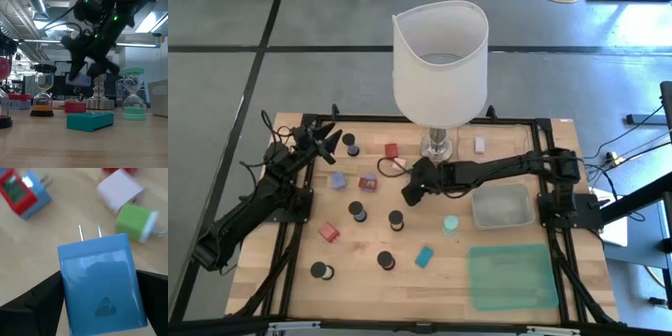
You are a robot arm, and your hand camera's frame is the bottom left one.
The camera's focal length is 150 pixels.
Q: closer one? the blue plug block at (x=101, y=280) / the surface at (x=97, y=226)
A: The blue plug block at (x=101, y=280).
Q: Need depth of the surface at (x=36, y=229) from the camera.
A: 22.4 cm.
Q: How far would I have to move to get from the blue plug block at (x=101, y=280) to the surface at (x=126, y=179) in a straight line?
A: 15.1 cm.
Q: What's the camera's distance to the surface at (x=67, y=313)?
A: 8.7 cm.
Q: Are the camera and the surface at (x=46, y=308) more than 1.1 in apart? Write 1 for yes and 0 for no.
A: 1
